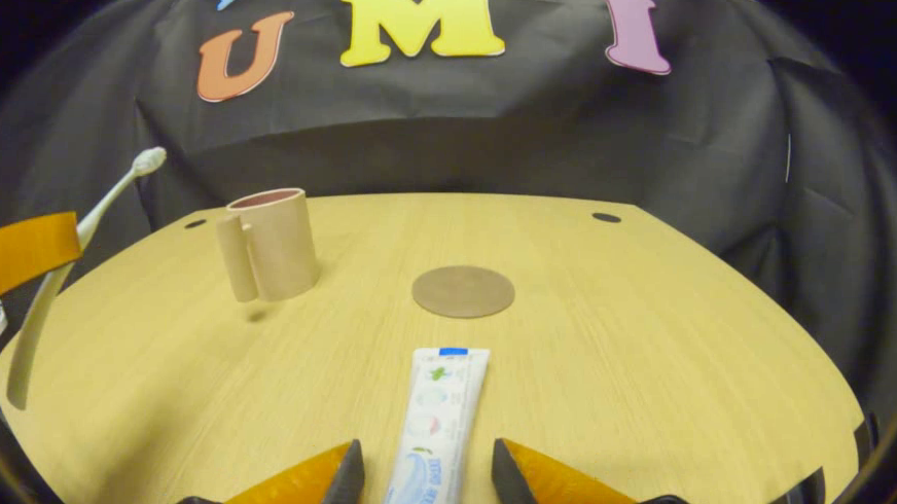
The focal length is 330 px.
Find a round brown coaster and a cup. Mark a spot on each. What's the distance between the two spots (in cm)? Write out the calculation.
Round brown coaster: at (455, 291), depth ≈ 29.6 cm
Cup: at (262, 231), depth ≈ 24.9 cm
Difference across the image ≈ 17.5 cm
Depth difference = 29.6 − 24.9 = 4.7 cm
Straight-line distance = √(difference across the image² + depth difference²) = √(17.5² + 4.7²) = 18.1 cm
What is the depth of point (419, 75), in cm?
54.0
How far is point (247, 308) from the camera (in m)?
0.275
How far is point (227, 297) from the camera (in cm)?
29.1
